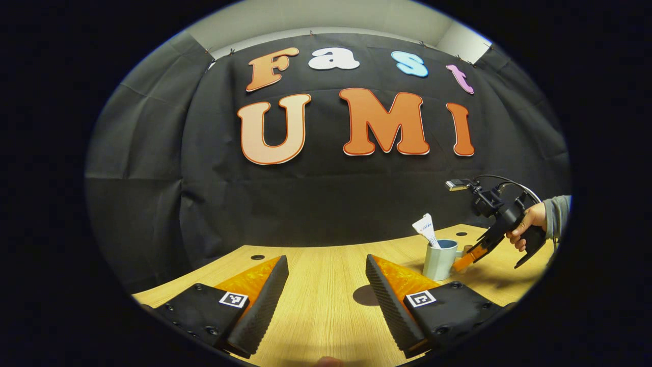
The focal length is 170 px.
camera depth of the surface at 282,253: 60.8cm
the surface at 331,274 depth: 42.8cm
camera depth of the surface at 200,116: 50.7cm
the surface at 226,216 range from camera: 62.8cm
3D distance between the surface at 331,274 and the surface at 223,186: 59.0cm
